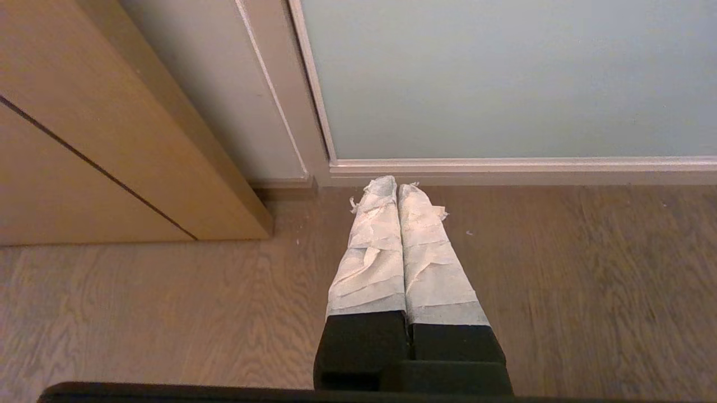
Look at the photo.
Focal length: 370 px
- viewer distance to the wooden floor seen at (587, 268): 70.8 centimetres
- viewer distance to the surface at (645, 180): 76.3 centimetres
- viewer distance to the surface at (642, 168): 73.3 centimetres
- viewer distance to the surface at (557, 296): 69.0 centimetres
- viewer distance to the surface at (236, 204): 60.0 centimetres
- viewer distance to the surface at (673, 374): 62.5 centimetres
